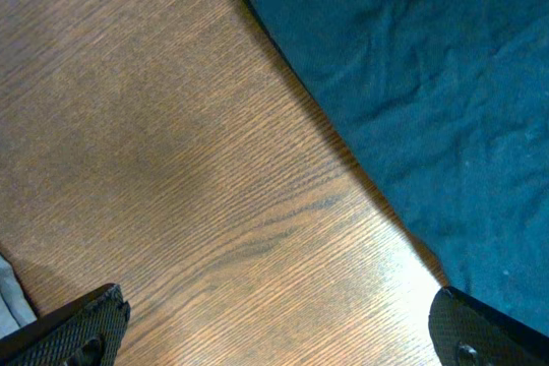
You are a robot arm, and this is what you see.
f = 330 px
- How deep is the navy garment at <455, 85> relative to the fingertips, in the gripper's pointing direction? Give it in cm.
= 12.1
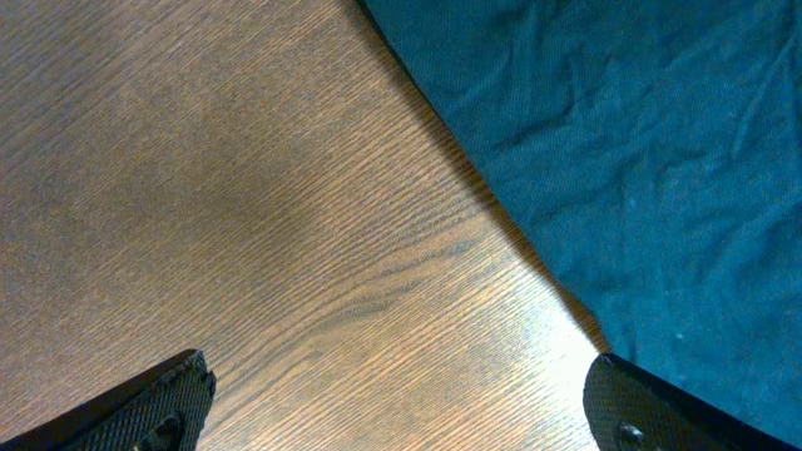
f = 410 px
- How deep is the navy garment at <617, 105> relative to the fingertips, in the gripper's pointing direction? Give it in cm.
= 12.0
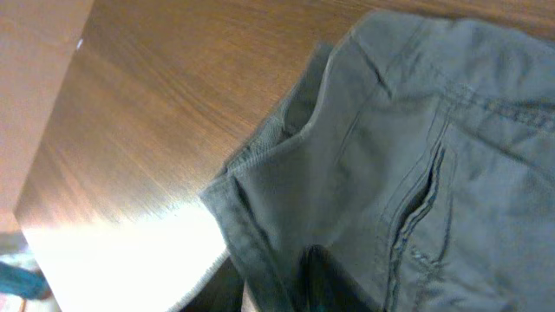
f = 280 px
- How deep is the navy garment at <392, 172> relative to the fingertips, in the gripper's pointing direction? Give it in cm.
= 13.2
